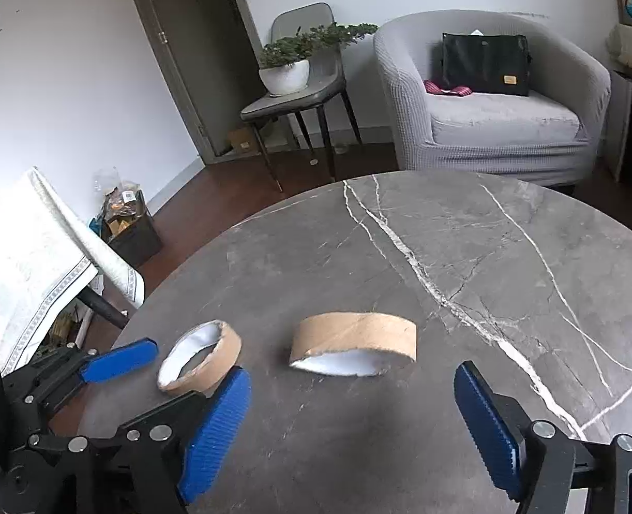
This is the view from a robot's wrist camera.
Point (297, 102) sits 1.135 m from the camera.
From where the picture was taken, point (217, 280) is about 0.256 m away.
In the real scene, point (217, 280) and point (471, 289) are separated by 0.193 m, point to point.
